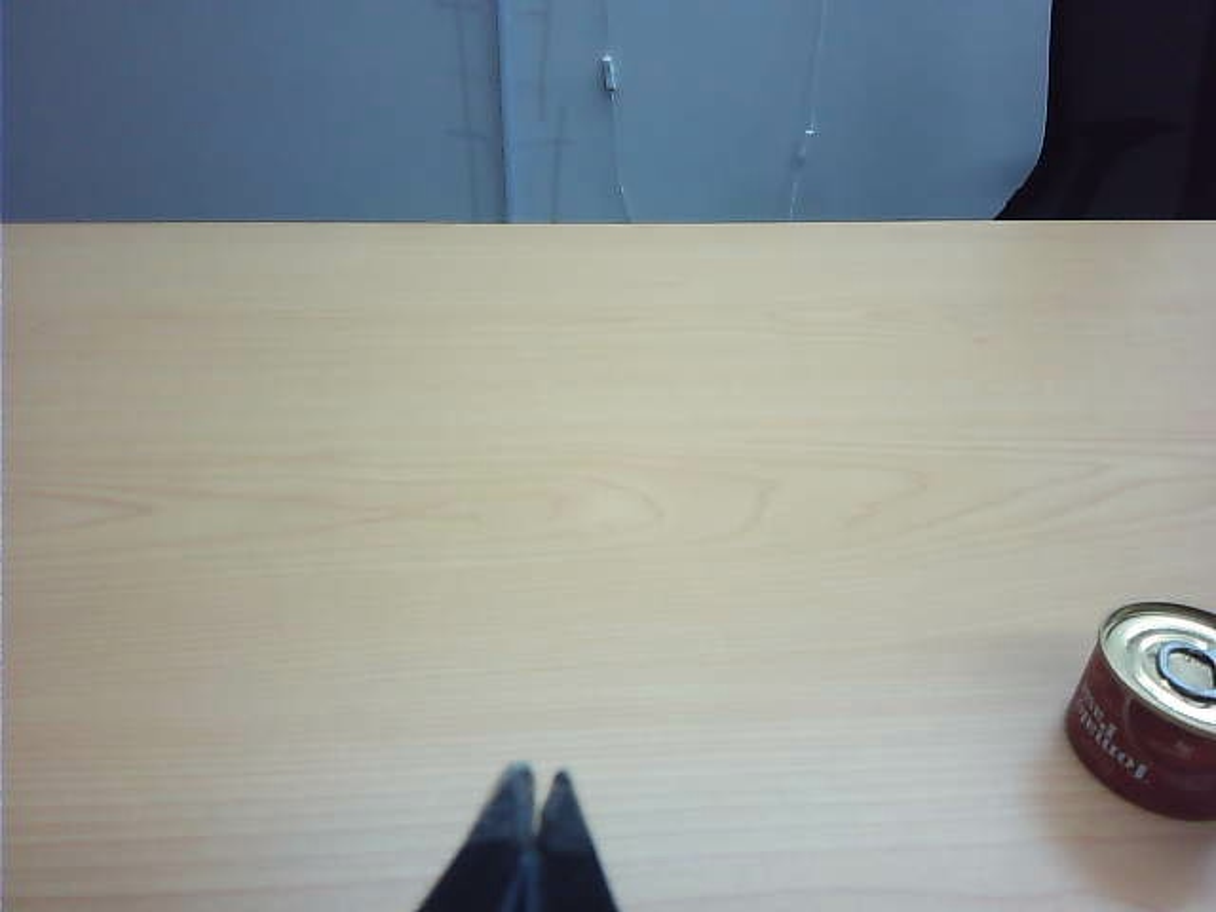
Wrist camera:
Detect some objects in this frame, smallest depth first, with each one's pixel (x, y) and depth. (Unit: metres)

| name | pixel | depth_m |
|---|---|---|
| dark red tin can | [1140, 717] | 0.247 |
| black chair | [1131, 130] | 1.447 |

